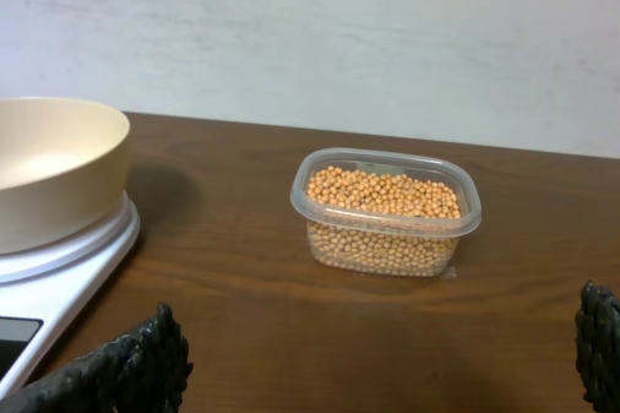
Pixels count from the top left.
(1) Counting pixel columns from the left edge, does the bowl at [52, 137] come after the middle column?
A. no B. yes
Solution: A. no
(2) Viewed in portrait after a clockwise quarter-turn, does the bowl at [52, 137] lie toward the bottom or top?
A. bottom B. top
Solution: B. top
